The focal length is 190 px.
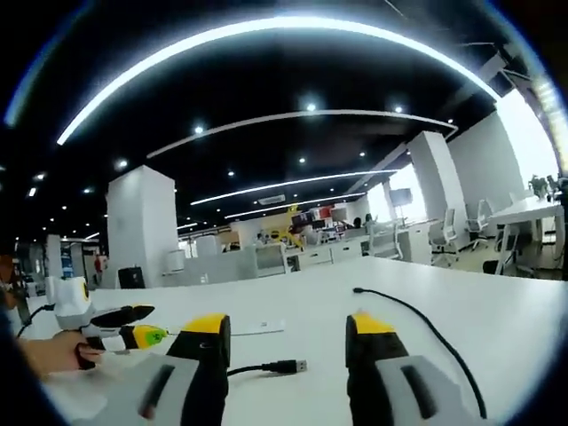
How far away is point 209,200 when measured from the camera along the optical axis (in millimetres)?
4898

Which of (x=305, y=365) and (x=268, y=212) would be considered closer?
(x=305, y=365)

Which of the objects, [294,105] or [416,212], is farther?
[416,212]

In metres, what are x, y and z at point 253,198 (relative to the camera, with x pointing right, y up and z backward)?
(-0.919, 0.773, -5.175)

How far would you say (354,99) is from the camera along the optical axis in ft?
7.76

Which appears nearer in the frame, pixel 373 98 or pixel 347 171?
pixel 373 98

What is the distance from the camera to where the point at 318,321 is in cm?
32.0

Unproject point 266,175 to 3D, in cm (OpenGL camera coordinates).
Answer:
(-51.6, 134.2, -483.5)

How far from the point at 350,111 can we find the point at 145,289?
3.23m

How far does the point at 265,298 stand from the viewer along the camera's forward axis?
1.764 feet

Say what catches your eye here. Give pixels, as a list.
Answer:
- bench (461, 306)

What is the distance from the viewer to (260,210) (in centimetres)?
506.4

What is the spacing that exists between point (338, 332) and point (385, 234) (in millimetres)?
2328

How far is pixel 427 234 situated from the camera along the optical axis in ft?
7.53

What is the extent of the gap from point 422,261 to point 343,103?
2.75m

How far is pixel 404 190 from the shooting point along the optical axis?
3340mm

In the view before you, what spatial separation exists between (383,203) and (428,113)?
10.416ft

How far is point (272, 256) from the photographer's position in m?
2.23
